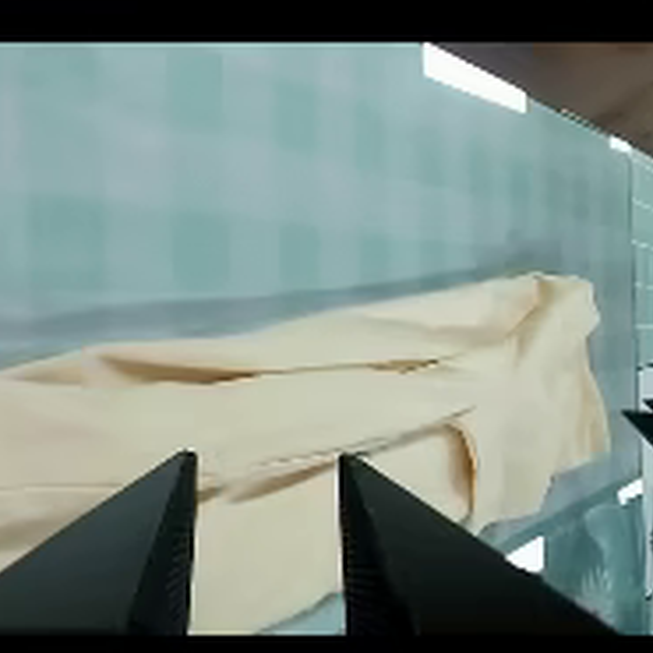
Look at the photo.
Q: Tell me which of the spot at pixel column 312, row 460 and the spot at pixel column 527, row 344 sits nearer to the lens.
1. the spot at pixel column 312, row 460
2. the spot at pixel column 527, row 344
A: 1. the spot at pixel column 312, row 460
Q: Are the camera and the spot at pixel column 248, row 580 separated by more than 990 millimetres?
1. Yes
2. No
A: 2. No
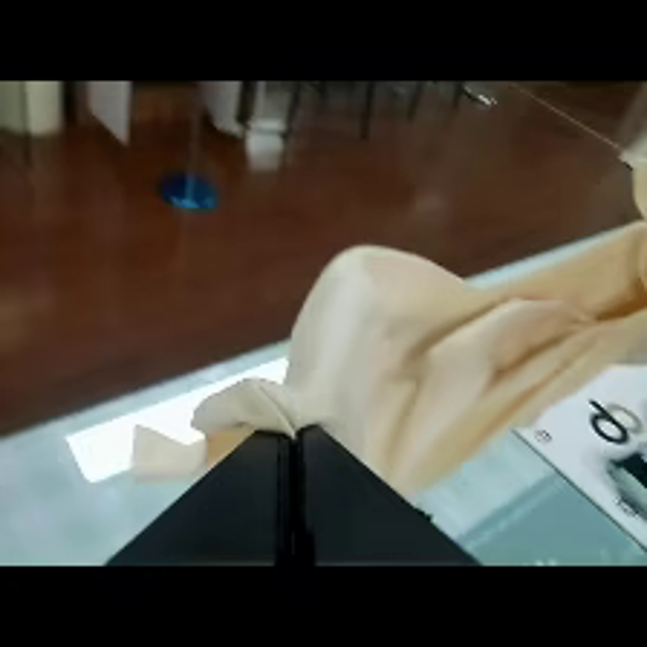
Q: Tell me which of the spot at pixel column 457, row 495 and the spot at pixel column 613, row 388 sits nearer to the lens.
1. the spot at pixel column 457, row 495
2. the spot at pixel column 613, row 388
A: 1. the spot at pixel column 457, row 495
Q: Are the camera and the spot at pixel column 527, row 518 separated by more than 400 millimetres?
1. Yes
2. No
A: 1. Yes
